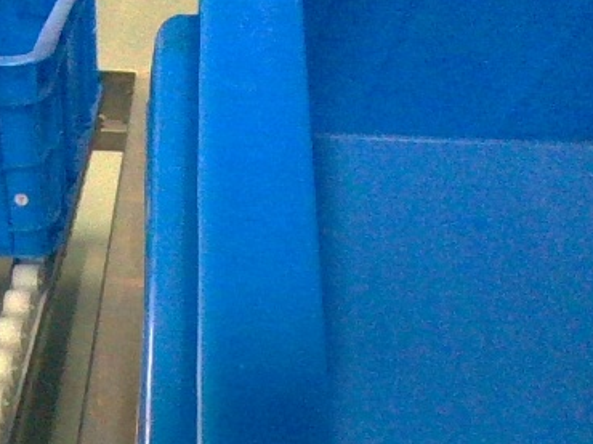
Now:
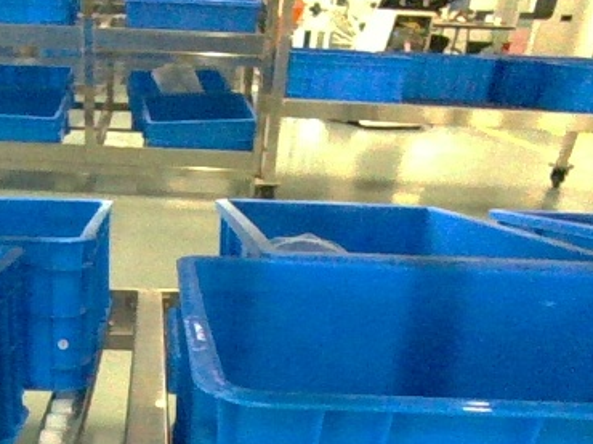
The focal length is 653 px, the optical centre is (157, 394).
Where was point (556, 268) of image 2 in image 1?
out of view
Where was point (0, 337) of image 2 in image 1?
out of view
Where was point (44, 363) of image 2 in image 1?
out of view
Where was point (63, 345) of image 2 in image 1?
[21, 201]
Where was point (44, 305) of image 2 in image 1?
out of view
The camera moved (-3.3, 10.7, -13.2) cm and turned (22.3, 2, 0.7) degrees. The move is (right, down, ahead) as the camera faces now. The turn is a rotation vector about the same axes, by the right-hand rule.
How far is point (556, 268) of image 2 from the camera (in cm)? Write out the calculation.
Same point in image 1: out of view, so can't triangulate
Estimated depth ≈ 58.9 cm
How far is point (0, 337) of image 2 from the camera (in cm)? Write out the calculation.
Same point in image 1: out of view, so can't triangulate
Estimated depth ≈ 54.3 cm
